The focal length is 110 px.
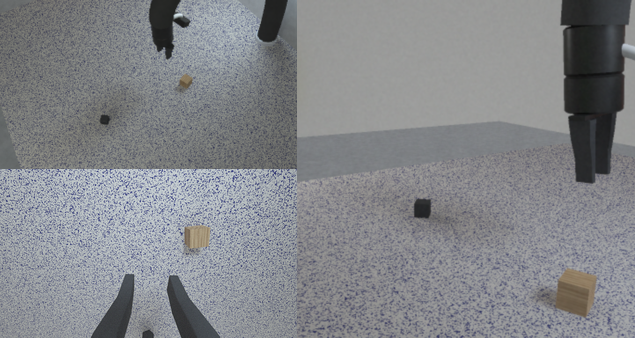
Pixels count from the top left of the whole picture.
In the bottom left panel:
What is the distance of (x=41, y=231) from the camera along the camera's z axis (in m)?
0.234

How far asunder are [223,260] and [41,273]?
0.451 m

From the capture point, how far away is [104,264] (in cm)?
26.1

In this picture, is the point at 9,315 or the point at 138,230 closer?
the point at 138,230

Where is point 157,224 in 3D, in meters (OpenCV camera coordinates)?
(0.018, -0.061, 0.222)

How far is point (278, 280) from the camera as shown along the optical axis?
26.6 centimetres

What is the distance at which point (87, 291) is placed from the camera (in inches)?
11.58

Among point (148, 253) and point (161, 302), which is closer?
point (148, 253)

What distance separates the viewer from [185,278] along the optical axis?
27.0 centimetres

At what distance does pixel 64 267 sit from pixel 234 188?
1.332 ft

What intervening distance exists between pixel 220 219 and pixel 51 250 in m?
0.379

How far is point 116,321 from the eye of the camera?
0.224ft

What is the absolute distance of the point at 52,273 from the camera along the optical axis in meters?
0.275

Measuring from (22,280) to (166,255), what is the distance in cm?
38.9

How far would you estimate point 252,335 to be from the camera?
0.346 metres

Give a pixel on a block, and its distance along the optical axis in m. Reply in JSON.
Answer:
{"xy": [197, 236], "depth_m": 0.194}

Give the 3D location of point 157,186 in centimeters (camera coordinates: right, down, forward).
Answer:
(1.6, -12.3, 19.6)
